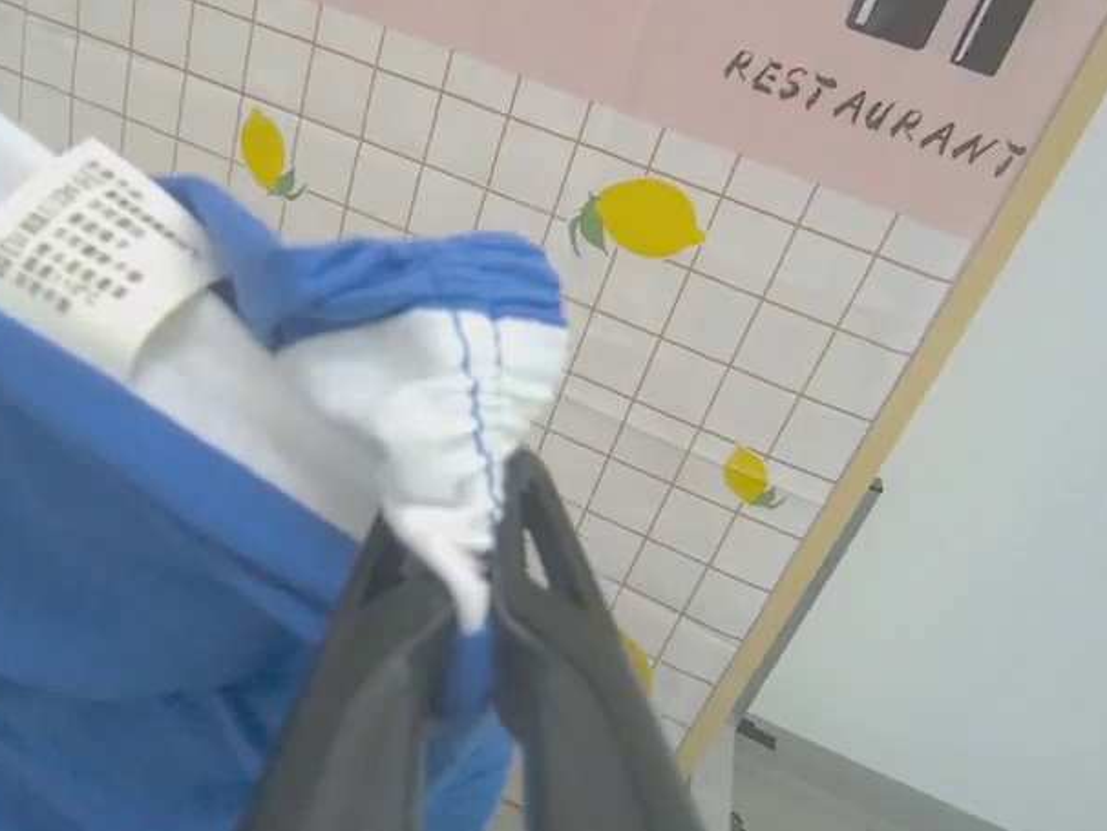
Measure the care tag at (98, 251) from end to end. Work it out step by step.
True size ≈ 2.4 cm
Edges: (32, 325), (157, 187)
Size in the image = √((157 − 32)² + (325 − 187)²) = 186 px
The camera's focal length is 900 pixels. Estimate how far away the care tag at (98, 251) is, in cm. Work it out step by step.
Distance = focal length × true size / size in the image = 900 × 2.4 / 186 = 11.6 cm
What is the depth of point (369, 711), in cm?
7.1
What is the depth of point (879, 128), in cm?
52.4
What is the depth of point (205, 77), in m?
0.668
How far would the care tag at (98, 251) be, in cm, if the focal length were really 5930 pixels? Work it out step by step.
Distance = focal length × true size / size in the image = 5930 × 2.4 / 186 = 76.5 cm
